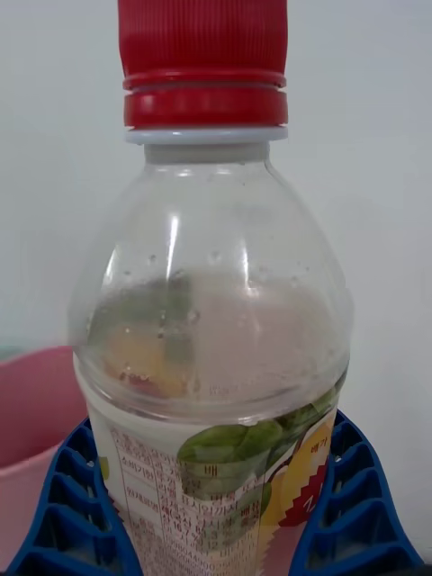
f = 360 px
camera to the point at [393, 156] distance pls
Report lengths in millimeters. ~232mm.
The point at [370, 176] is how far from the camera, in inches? ~9.3in.
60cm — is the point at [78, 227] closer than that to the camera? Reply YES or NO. YES.
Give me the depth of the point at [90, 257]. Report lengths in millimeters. ~337mm.
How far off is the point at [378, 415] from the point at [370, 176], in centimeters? ~19.6cm.
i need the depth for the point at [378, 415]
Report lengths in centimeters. ~29.8cm.
